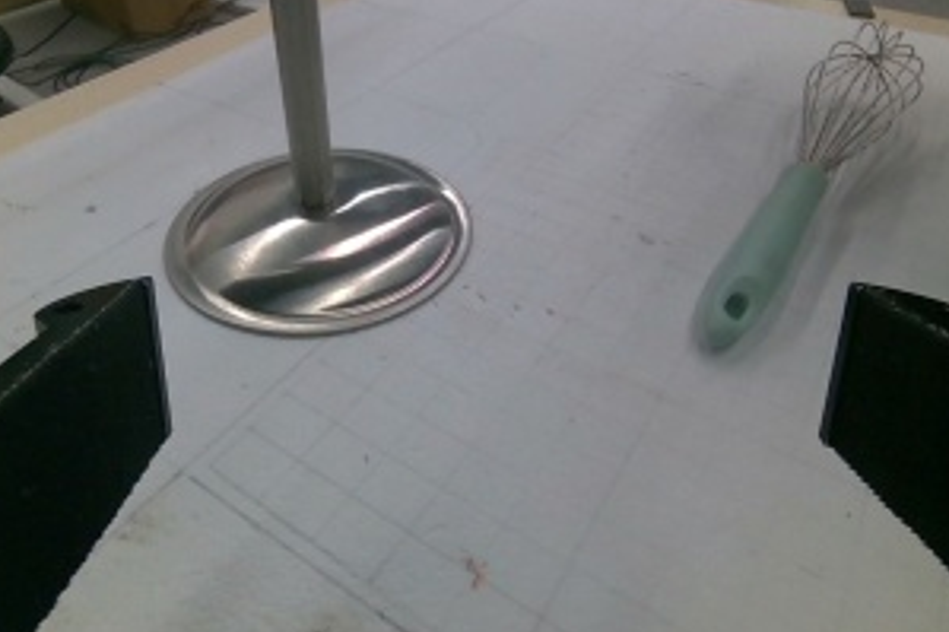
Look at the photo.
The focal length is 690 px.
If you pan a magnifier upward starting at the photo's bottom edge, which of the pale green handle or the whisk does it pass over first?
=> the pale green handle
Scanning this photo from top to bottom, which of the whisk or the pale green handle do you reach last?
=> the pale green handle
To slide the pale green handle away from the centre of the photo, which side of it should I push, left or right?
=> left
